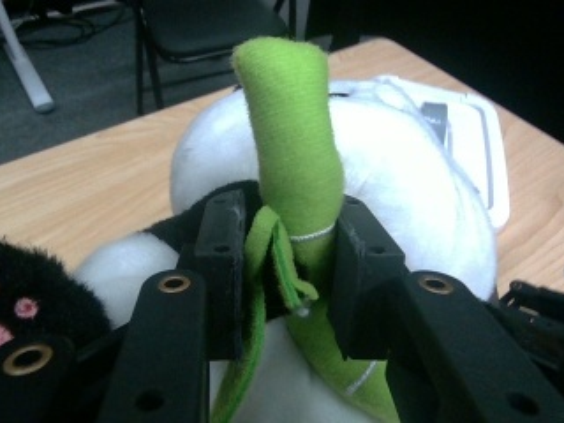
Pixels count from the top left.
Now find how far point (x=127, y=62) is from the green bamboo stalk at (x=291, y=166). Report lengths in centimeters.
About 173 centimeters apart.
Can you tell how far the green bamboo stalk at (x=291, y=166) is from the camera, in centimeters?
8 centimeters from the camera.
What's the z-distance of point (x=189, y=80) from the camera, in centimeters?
I'd say 145 centimeters.
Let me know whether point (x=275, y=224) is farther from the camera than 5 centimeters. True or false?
True
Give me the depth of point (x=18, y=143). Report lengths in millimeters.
1195 millimeters.
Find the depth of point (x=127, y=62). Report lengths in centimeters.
Looks like 155 centimeters.
